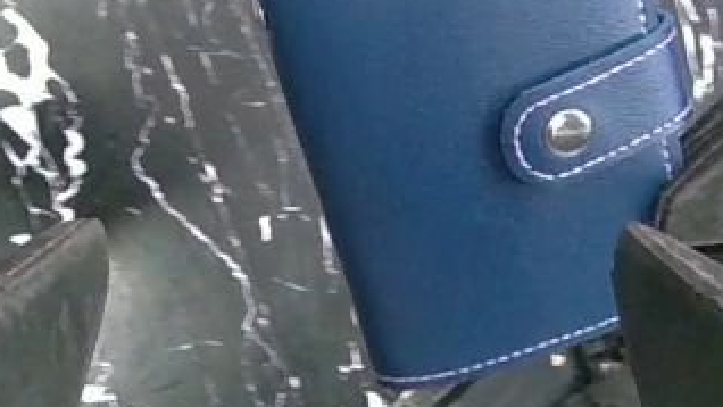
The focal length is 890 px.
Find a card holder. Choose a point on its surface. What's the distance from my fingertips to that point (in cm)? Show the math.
Where the fingertips would meet: pixel (358, 245), depth: about 14.9 cm
Card holder: pixel (485, 78), depth: about 17.5 cm
Forward = object depth - fingertip depth = 17.5 - 14.9 = 2.6 cm
Right of the fingertips: about 2.4 cm
Down from the fingertips: about -3.0 cm
Total distance = sqrt(forward^2 + right^2 + down^2) = sqrt(2.6^2 + 2.4^2 + (-3.0)^2) = 4.6 cm
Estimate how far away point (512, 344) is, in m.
0.194
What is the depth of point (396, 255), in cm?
18.6
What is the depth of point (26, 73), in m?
0.253
